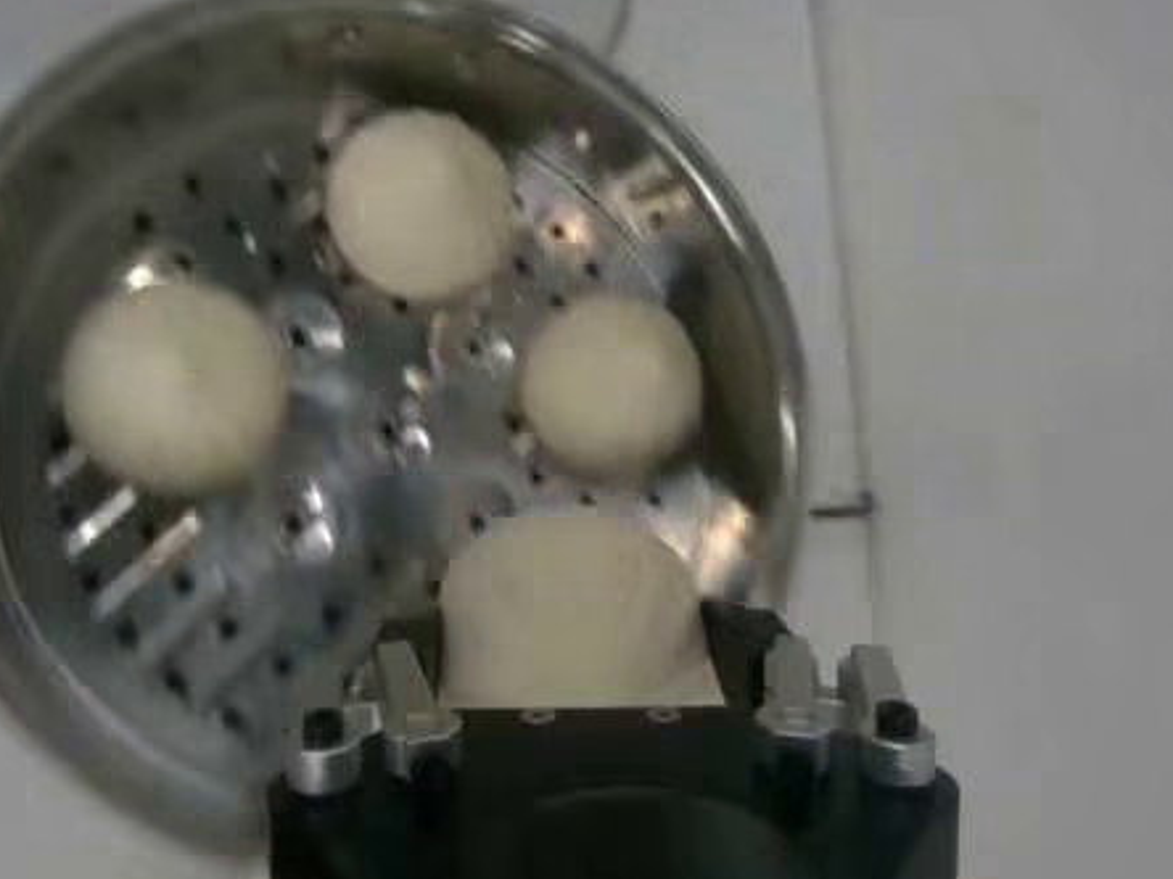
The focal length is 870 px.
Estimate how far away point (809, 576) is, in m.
0.556
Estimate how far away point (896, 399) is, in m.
0.570
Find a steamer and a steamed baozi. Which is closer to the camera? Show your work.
Steamer: at (6, 244), depth: about 29.0 cm
Steamed baozi: at (424, 201), depth: about 33.6 cm
Compare the depths: 29.0 < 33.6
Closer: steamer
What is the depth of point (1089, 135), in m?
0.536
